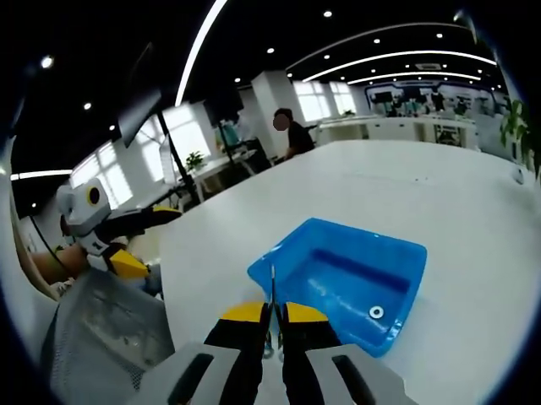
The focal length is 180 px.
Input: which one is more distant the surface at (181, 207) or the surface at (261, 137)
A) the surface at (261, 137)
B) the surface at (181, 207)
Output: A
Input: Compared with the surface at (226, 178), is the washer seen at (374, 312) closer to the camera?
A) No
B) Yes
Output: B
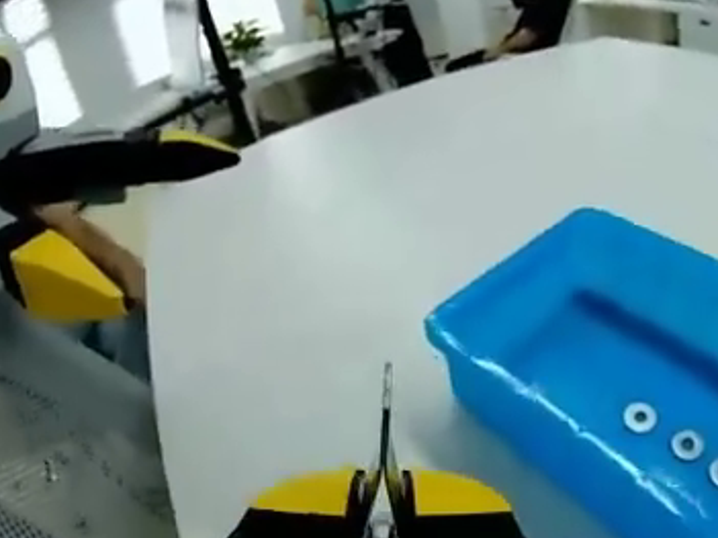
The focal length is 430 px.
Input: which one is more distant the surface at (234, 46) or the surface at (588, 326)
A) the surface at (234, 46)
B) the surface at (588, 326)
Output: A
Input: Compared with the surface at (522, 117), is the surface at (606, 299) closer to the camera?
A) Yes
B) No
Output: A
